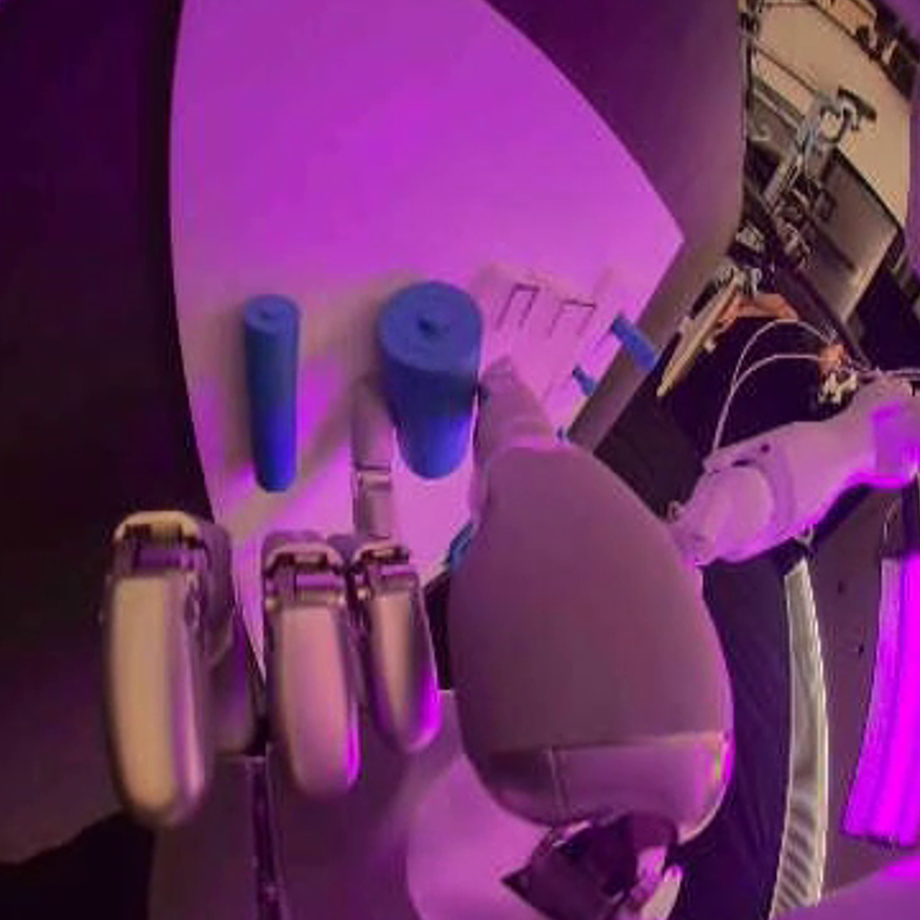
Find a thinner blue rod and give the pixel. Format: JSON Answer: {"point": [272, 387]}
